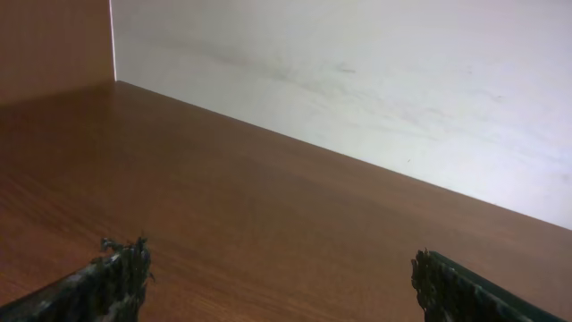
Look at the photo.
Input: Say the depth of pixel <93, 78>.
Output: 63.9 centimeters.
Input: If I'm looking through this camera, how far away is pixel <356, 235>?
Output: 40.4 centimeters.
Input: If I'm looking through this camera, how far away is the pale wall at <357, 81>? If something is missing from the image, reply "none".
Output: 56.1 centimeters.
